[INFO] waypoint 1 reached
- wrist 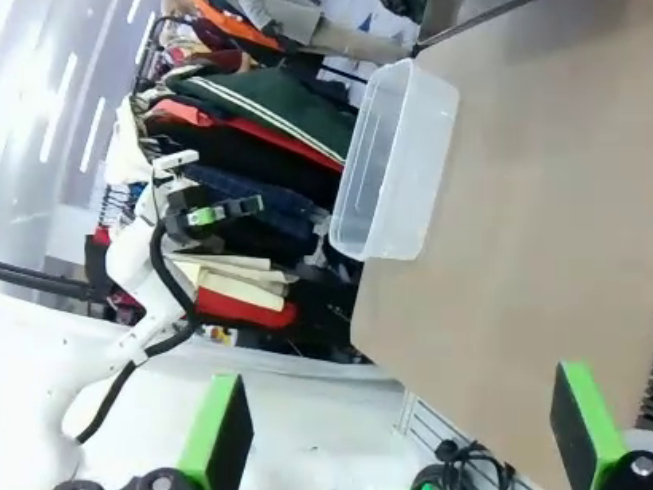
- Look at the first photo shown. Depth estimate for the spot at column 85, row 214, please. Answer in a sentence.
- It's 21.9 ft away.
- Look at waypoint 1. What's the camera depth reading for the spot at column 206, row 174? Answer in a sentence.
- It's roughly 6.4 ft from the lens.
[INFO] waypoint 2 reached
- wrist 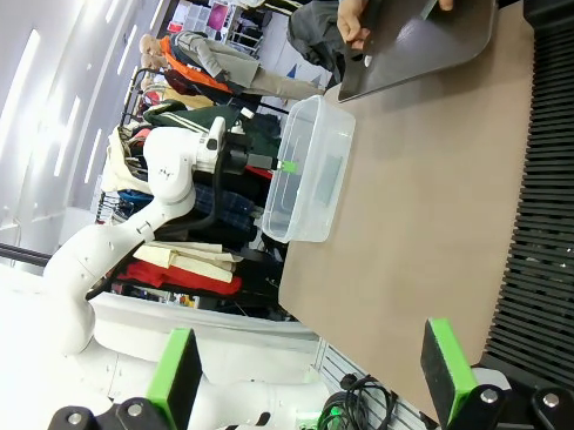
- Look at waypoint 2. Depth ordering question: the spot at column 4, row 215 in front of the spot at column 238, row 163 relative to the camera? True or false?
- false
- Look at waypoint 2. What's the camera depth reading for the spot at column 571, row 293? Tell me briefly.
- 1.1 ft, roughly.
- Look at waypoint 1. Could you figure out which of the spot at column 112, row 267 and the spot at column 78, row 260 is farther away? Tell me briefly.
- the spot at column 78, row 260
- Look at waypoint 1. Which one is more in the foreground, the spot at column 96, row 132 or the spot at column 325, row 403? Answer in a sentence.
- It's the spot at column 325, row 403.
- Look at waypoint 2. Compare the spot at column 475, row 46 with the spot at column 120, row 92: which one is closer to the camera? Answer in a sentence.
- The spot at column 475, row 46 is the nearer one.
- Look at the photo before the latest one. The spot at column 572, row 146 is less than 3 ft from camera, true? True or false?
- true
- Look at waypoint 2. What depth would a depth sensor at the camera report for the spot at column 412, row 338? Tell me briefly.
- Roughly 1.9 ft.
